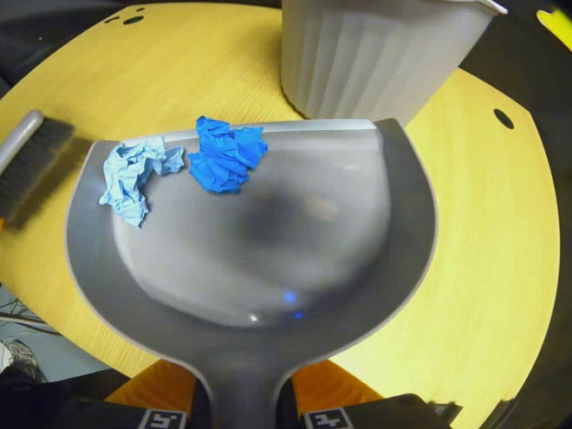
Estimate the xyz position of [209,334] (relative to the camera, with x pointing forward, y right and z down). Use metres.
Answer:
(0.119, -0.035, 0.066)

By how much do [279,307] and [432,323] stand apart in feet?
0.434

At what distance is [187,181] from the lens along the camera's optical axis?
0.532 ft

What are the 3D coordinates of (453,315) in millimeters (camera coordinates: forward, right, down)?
(181, 141, 89)

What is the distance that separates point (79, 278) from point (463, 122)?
386 millimetres

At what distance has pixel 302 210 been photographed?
15.8 cm

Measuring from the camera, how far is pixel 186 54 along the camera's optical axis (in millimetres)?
270

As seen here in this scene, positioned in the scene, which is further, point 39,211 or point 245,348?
point 39,211

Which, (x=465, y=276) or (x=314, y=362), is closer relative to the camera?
(x=314, y=362)

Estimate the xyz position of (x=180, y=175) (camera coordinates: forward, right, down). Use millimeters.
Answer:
(163, -65, -28)

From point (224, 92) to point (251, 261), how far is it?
7.74 inches

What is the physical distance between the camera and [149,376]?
0.269 ft

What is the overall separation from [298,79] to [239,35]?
0.181m

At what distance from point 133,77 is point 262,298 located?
0.997 ft

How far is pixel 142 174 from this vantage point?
0.151m

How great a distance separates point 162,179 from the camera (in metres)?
0.162

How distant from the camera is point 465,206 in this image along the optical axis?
0.218 metres

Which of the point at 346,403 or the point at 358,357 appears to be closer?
the point at 346,403

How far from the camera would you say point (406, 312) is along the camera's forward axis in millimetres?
180

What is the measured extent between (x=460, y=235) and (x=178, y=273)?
0.224m

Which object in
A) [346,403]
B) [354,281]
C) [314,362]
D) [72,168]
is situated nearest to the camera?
[346,403]

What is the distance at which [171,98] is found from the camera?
0.237 m

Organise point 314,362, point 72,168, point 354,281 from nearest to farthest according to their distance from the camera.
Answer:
point 314,362 → point 354,281 → point 72,168
